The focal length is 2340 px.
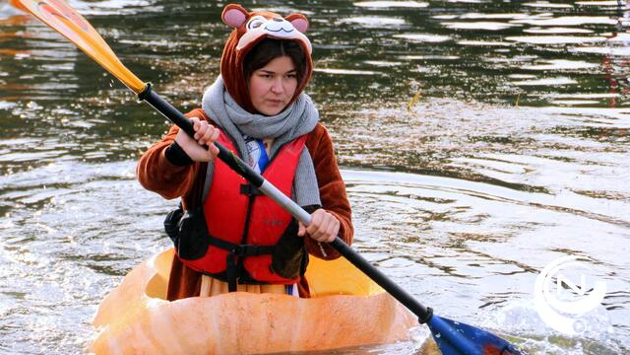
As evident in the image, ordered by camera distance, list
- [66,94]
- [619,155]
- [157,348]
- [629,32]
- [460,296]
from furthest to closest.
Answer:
[629,32]
[66,94]
[619,155]
[460,296]
[157,348]

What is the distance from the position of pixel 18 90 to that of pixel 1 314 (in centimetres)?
894

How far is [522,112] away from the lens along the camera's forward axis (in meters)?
16.5

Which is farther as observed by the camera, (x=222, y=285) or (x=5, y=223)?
(x=5, y=223)

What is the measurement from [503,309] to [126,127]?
6.86 meters

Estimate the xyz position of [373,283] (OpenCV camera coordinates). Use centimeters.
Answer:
(23, 42, 941)

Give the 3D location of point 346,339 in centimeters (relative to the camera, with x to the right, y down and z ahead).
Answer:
(11, 57, 819)

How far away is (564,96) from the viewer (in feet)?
57.6

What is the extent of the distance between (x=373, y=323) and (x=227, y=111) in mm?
923

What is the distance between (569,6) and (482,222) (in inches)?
612

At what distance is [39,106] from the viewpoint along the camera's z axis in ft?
55.6

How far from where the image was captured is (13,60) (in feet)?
67.8

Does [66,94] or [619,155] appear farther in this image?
[66,94]

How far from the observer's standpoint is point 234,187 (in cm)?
811

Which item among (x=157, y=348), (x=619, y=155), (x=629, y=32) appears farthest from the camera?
(x=629, y=32)

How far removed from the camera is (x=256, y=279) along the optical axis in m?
8.33

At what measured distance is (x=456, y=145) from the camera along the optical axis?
1474 cm

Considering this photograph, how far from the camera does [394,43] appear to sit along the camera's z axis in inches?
872

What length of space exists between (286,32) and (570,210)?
4299 millimetres

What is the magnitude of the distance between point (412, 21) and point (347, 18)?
2.68ft

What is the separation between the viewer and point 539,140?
14.9m

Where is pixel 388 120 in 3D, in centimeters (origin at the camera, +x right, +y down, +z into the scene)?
(50, -39, 1609)

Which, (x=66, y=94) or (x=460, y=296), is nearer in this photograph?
(x=460, y=296)
